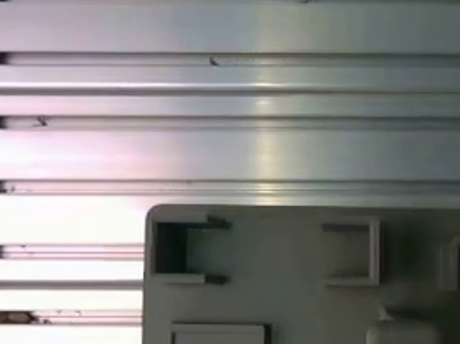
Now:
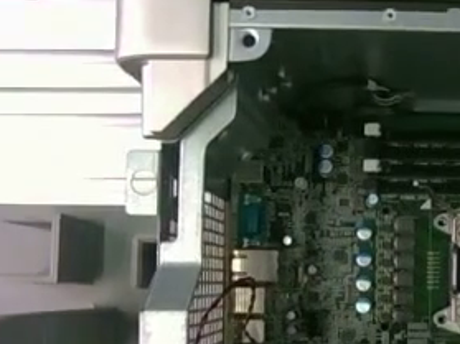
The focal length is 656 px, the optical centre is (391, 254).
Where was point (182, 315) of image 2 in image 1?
out of view
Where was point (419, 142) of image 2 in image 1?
out of view
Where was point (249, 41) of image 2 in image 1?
out of view
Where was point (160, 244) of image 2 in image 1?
out of view
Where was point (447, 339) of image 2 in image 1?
out of view
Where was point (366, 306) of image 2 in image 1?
out of view
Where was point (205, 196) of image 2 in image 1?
out of view
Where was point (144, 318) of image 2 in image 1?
out of view
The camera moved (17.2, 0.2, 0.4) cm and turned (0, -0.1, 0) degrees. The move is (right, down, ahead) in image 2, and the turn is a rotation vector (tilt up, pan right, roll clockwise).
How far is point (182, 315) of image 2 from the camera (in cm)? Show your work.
In image 1: out of view, so can't triangulate
Estimated depth ~ 22.3 cm
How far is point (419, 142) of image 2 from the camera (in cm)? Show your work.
In image 1: out of view, so can't triangulate
Estimated depth ~ 37.7 cm
